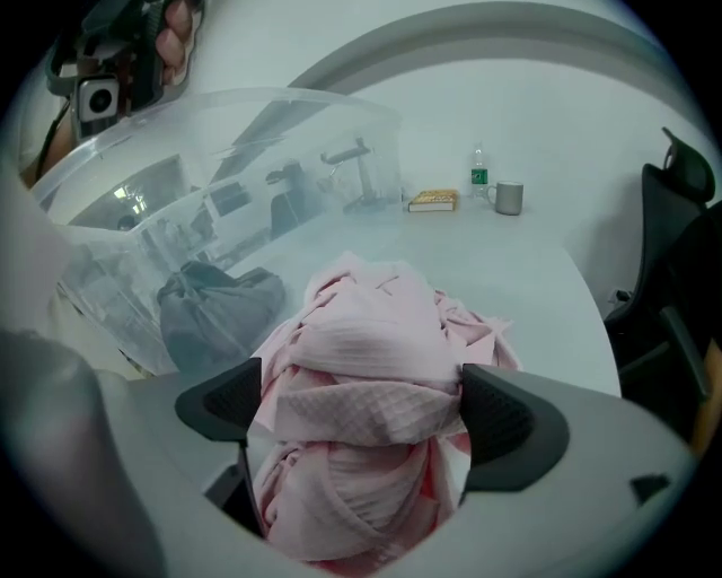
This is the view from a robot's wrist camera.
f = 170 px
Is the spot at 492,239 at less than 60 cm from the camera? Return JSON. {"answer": true}
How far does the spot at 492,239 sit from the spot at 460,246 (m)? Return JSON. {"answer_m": 0.082}
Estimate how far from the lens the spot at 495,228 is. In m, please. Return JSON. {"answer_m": 0.345}
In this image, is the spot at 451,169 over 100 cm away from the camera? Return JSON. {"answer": false}
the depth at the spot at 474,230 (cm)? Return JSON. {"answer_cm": 36.0}
